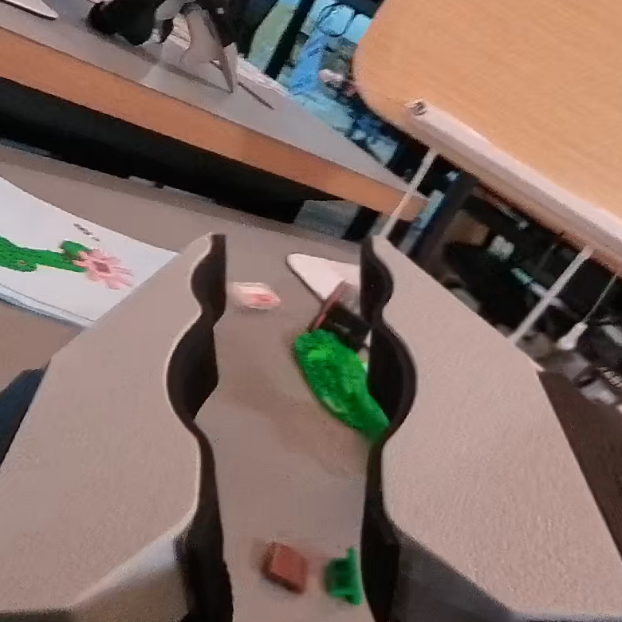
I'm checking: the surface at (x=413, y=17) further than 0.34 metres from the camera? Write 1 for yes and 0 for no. 1
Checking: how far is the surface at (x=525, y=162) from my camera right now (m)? 0.491 metres
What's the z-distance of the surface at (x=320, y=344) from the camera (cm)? 43.4 centimetres
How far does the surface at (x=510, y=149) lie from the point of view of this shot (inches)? 19.4 inches
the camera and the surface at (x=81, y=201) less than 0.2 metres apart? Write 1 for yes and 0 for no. 0
